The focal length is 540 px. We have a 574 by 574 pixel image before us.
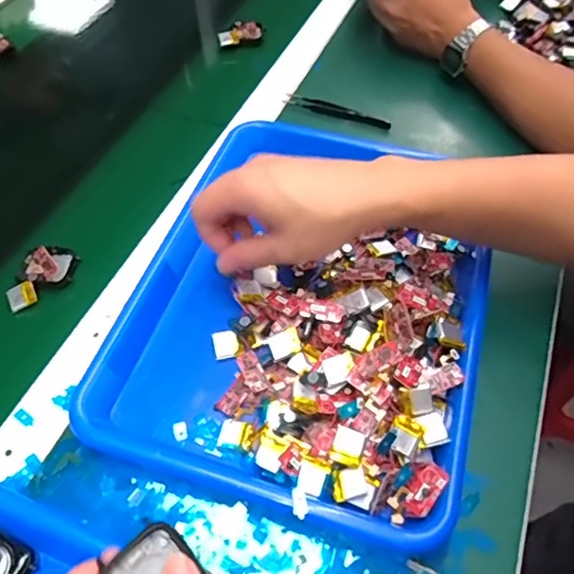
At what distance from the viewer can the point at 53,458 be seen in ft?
1.159

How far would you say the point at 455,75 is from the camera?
1.871 feet

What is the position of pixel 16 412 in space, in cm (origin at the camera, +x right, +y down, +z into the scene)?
(-18.7, 8.7, 37.1)

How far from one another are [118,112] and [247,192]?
3.333ft

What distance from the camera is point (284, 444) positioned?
1.108ft

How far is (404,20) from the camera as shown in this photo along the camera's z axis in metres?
0.590

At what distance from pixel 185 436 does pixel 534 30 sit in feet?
1.991

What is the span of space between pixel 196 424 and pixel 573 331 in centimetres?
56.6

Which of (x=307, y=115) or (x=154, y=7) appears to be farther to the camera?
(x=154, y=7)

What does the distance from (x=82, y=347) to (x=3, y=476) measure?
3.97 inches

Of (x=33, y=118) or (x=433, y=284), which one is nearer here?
(x=433, y=284)

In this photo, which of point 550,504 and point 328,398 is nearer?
point 328,398

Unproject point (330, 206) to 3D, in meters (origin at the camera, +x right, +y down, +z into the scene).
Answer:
(0.027, -0.050, 0.335)

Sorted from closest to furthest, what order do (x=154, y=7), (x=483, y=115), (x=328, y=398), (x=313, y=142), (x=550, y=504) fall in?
(x=328, y=398)
(x=313, y=142)
(x=483, y=115)
(x=550, y=504)
(x=154, y=7)

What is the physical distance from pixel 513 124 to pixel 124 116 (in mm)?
950

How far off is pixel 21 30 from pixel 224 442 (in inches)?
48.03

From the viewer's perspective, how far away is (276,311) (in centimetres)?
39.0

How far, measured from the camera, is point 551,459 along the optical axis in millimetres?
1076

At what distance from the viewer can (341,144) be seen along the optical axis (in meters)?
0.501

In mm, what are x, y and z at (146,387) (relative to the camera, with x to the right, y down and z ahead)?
(-100, 72, 381)

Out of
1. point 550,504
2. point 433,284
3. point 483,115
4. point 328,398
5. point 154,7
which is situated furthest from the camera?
point 154,7

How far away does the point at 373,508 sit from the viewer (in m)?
0.321

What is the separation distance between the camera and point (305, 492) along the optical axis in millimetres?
323
